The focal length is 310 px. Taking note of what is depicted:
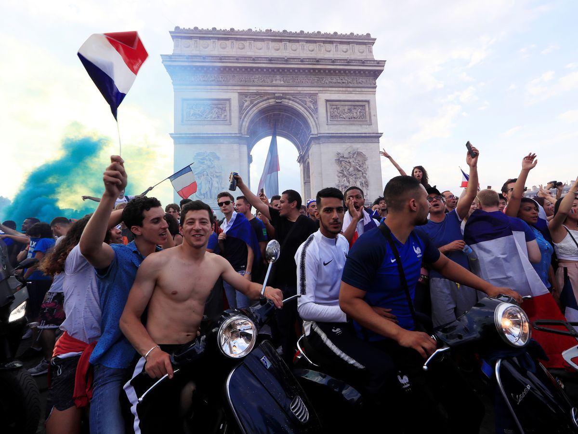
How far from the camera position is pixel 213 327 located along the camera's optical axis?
142cm

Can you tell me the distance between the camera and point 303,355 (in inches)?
81.8

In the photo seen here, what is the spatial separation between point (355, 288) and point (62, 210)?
23.6m

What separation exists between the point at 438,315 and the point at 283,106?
18245mm

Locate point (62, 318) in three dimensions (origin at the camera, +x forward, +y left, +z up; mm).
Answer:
(3596, 2623, -1179)

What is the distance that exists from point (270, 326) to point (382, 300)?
8.90 feet

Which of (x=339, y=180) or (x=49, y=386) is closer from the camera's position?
(x=49, y=386)

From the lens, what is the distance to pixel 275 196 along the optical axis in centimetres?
748

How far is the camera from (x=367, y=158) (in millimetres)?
18641

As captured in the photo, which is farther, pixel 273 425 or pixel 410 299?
pixel 410 299

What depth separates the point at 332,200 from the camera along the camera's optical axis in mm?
2506

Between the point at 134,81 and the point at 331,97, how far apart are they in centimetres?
1894

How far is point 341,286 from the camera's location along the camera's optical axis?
1709mm

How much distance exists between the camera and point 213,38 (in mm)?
18734

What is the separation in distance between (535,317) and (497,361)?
6.71 feet

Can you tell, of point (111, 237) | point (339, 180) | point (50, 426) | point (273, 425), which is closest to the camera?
point (273, 425)

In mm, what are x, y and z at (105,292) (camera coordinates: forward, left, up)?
(1920, 1133, -466)

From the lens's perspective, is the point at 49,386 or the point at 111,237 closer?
the point at 49,386

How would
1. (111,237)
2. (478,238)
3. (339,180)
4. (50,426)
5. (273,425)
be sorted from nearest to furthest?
(273,425)
(50,426)
(111,237)
(478,238)
(339,180)

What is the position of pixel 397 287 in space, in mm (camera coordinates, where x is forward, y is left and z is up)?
(1761, -616, -400)

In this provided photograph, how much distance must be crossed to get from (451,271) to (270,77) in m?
19.5

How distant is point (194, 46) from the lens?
18.5 m

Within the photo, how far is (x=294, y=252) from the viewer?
368 centimetres
